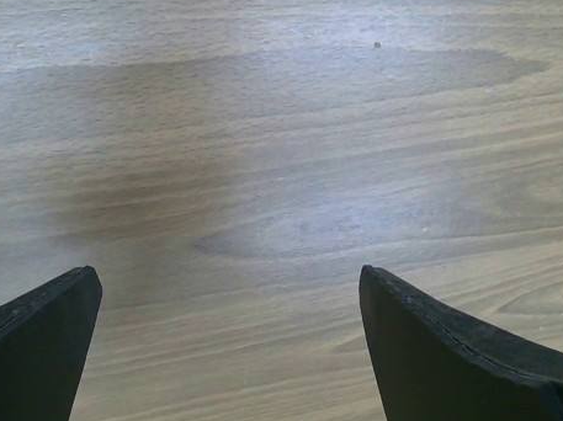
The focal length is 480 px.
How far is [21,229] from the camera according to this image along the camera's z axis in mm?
191

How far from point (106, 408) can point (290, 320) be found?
97 mm

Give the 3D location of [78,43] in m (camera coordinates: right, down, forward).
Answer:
(-0.079, -0.064, 0.182)

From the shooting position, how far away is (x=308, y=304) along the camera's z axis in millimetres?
240

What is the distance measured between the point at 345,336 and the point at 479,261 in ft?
0.27

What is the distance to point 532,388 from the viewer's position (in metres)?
0.06

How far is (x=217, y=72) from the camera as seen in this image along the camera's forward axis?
0.657 feet

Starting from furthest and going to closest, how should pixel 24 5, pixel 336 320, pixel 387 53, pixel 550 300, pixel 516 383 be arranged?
1. pixel 550 300
2. pixel 336 320
3. pixel 387 53
4. pixel 24 5
5. pixel 516 383

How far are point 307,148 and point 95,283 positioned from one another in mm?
113

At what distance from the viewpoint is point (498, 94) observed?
243 millimetres

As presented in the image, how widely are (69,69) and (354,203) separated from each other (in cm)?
13.8

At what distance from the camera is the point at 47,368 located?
109 millimetres

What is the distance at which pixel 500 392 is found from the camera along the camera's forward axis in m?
0.07

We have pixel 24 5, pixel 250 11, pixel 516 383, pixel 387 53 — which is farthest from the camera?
pixel 387 53

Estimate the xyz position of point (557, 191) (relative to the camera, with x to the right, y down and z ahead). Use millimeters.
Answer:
(148, -10, 269)

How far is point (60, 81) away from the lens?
183 millimetres

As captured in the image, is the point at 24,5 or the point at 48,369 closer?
the point at 48,369

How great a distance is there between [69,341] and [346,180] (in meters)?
0.15

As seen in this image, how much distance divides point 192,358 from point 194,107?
118mm

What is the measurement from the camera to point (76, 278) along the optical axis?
0.424 ft

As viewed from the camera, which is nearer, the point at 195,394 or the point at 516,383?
the point at 516,383

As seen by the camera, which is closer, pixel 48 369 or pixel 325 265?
pixel 48 369

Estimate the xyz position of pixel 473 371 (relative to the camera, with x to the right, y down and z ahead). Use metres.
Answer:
(0.031, 0.026, 0.080)
